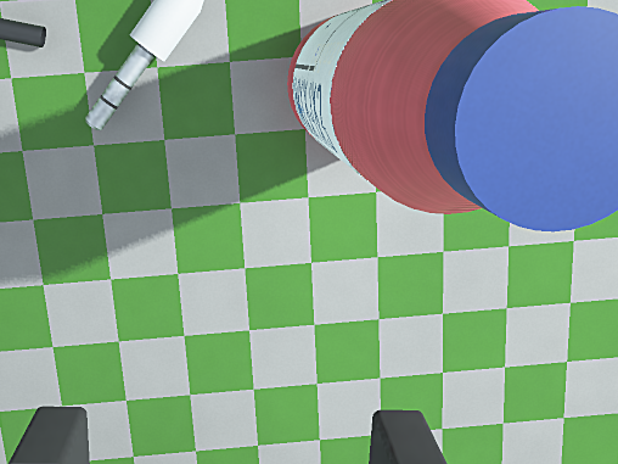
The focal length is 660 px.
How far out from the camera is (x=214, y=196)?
222 mm

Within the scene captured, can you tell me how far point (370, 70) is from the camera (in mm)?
120

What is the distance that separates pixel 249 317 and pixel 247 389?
28 mm

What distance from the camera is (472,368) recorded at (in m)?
0.253

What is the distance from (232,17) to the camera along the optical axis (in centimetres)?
20.8

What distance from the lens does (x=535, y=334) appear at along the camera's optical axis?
0.253 meters

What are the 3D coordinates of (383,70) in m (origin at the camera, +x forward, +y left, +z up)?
(0.117, -0.013, 0.028)

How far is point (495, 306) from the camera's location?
0.813 feet

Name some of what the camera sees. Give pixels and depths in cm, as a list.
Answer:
- plug (152, 40): 19.4 cm
- bottle (492, 106): 9.1 cm

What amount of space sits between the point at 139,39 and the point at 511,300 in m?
0.157

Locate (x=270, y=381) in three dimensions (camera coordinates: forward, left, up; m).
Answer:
(0.243, 0.014, -0.055)

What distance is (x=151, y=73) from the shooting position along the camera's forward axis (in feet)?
0.684

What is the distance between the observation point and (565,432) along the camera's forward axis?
0.873ft

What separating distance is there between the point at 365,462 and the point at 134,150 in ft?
0.477

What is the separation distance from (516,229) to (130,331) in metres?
0.140
